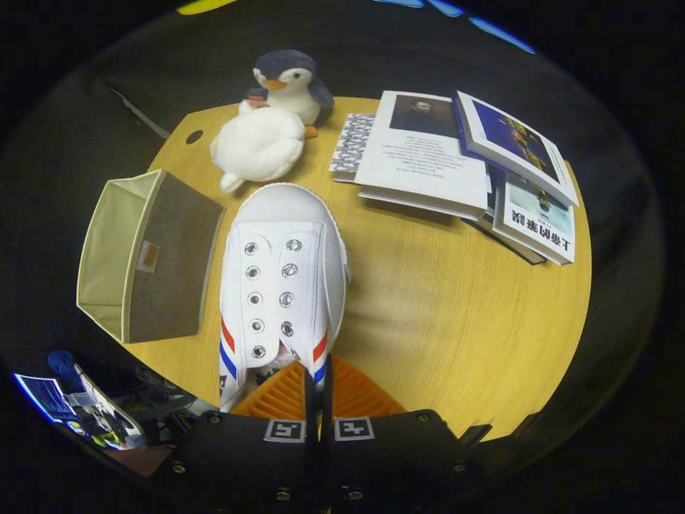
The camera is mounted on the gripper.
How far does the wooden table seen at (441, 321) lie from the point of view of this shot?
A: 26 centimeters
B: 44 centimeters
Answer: A
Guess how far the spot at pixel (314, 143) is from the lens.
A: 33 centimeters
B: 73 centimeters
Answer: A
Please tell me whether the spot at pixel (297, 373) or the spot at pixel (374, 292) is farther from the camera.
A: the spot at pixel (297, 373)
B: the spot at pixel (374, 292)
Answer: B
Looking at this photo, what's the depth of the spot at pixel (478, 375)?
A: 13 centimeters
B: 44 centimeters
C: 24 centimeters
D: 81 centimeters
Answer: C
